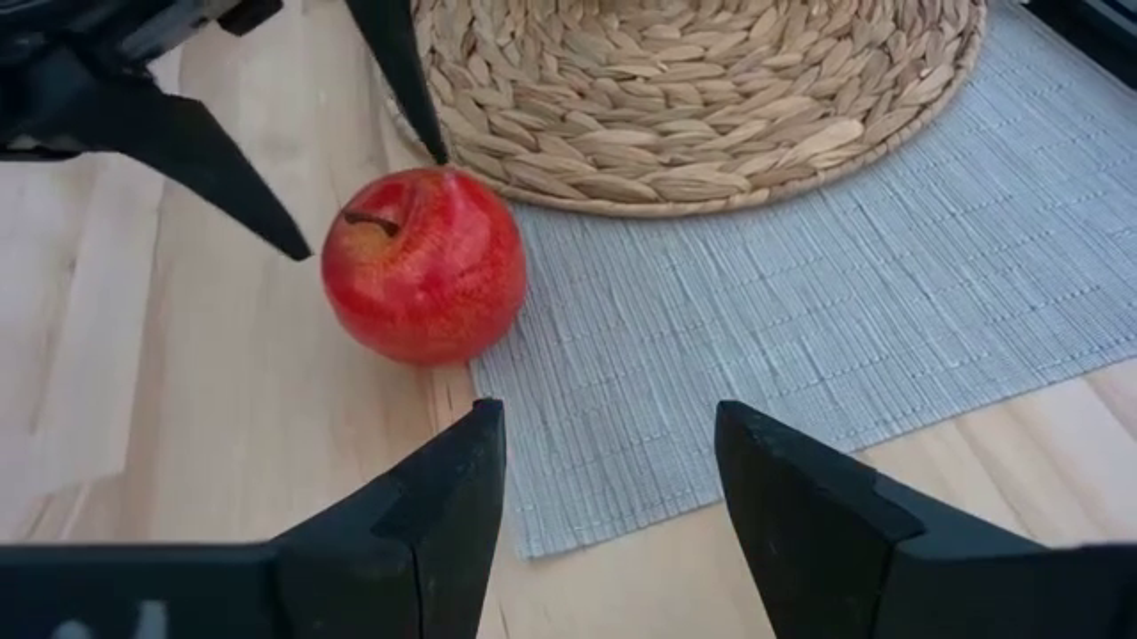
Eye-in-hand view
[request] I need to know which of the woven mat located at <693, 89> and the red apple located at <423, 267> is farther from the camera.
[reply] The woven mat.
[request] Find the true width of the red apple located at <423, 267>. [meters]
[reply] Roughly 0.075 meters.
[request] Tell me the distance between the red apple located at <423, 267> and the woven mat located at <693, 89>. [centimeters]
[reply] Roughly 19.8 centimeters.
